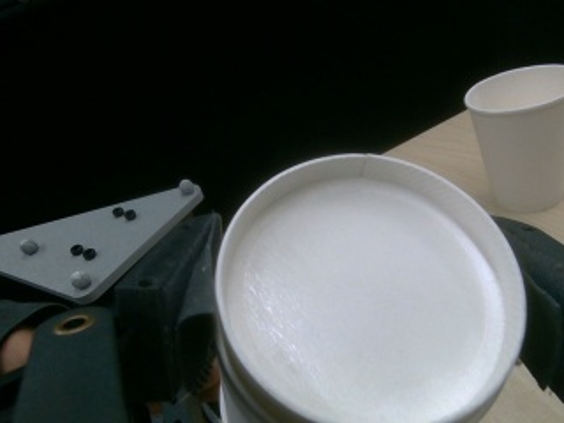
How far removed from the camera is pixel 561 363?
66 millimetres

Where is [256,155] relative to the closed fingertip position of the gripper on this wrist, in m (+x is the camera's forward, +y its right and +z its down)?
(0.579, -0.062, -0.106)

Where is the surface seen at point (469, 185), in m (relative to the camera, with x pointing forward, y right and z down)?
(0.399, 0.204, -0.028)

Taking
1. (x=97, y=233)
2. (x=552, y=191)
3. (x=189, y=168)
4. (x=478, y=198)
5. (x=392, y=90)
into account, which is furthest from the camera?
(x=392, y=90)

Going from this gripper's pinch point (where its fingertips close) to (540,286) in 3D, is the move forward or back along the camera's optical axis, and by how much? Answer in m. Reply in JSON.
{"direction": "back", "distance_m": 0.040}

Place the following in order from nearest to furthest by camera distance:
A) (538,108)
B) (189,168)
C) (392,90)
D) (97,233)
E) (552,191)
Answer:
(97,233) → (538,108) → (552,191) → (189,168) → (392,90)

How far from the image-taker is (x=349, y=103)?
732 mm

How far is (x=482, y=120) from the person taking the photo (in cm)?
30.7

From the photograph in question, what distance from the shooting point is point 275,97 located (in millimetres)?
670

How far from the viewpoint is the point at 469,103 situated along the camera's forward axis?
31.5 centimetres

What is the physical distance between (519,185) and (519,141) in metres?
0.048

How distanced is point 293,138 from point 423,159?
0.941 ft

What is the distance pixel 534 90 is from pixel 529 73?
0.017m

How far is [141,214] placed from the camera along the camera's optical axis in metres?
0.157

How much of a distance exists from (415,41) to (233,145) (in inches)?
16.77

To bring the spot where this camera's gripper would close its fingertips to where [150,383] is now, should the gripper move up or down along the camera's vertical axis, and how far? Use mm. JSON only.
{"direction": "down", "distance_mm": 24}

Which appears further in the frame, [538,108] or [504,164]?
[504,164]

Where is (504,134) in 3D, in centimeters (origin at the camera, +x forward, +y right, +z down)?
(29.6, 18.1, -6.3)

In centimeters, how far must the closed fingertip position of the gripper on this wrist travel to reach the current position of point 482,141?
27.7

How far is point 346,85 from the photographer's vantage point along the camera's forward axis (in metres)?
0.717

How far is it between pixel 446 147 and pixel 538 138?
202 mm

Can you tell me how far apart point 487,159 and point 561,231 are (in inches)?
3.40

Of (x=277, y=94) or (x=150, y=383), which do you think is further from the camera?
(x=277, y=94)

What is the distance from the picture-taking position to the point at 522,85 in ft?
1.084

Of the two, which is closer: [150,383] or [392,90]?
[150,383]

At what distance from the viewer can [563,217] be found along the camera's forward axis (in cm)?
31.2

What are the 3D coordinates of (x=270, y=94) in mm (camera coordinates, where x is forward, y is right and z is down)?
(665, -18, -203)
